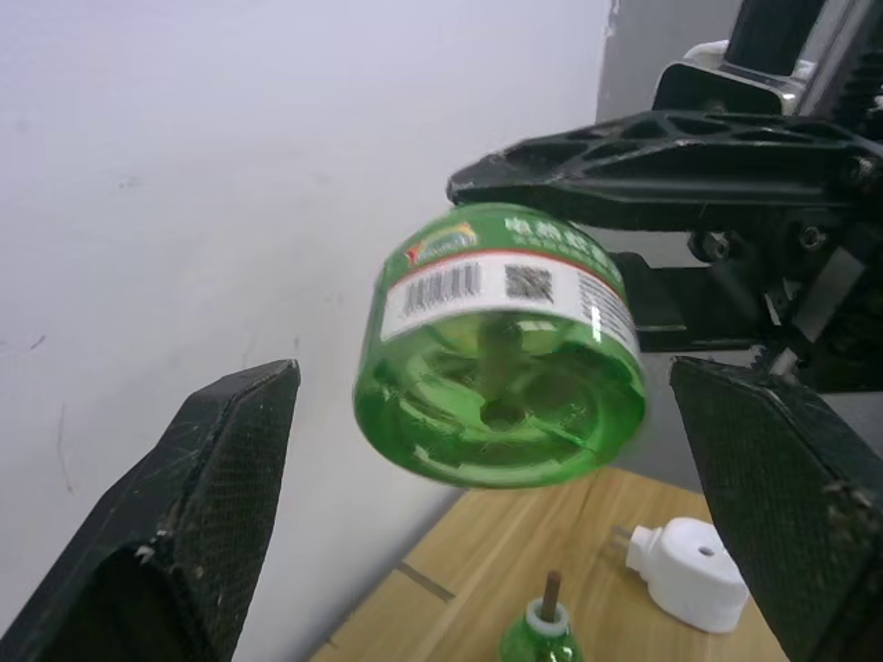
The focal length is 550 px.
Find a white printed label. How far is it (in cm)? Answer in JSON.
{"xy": [486, 282], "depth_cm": 8.5}
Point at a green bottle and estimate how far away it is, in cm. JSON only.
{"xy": [501, 379], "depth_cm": 9.2}
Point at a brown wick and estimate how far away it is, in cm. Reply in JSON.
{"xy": [553, 582], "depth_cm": 27.1}
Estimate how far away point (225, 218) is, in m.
0.221
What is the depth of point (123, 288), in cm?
18.7
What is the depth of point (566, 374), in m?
0.090
